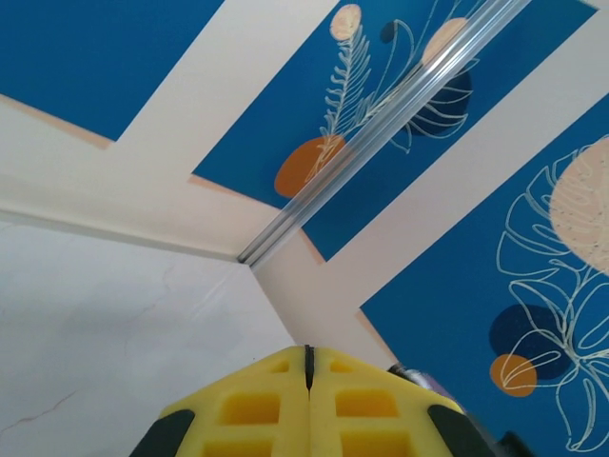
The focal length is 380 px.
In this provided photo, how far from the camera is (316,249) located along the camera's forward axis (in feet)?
2.509

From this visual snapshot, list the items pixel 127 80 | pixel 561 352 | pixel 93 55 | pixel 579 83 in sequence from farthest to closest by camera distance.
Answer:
pixel 579 83 > pixel 561 352 > pixel 127 80 > pixel 93 55

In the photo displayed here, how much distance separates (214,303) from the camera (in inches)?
23.41

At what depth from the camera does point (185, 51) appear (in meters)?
0.427

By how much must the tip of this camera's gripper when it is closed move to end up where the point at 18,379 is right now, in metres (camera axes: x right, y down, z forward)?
(-0.241, 0.092, 0.216)

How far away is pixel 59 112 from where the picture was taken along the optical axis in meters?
0.393

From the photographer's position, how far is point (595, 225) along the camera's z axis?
54.2 cm

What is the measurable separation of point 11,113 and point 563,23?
795mm

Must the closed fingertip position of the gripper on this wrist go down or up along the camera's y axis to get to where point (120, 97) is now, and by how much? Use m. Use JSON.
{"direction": "up", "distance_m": 0.182}

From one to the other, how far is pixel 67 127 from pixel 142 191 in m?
0.139

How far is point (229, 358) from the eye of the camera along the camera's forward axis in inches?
20.78

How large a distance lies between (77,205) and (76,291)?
5.01 inches

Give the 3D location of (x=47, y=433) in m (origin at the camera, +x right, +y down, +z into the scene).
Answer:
(-0.207, 0.165, 0.298)

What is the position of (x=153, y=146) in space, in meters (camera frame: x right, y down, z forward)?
(-0.199, -0.107, 0.489)

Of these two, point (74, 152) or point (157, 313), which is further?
point (157, 313)

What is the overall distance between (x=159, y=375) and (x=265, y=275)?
0.399 meters

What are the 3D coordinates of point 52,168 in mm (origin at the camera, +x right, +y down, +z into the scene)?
(-293, -69, 430)

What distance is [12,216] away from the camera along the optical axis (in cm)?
42.5

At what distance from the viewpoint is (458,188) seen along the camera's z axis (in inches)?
25.65

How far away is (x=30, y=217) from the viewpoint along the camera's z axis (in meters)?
0.443

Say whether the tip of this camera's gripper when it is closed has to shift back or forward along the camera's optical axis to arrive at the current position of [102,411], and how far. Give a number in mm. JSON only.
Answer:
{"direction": "forward", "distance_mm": 248}

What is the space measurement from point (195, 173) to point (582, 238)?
584 millimetres

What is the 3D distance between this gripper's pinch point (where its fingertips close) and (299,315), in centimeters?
67.4

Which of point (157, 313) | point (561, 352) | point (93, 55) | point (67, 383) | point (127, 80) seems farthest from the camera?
point (561, 352)

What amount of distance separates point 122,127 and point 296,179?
0.351 m

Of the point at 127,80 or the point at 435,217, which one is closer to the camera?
the point at 127,80

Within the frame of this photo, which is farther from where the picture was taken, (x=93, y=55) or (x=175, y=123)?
(x=175, y=123)
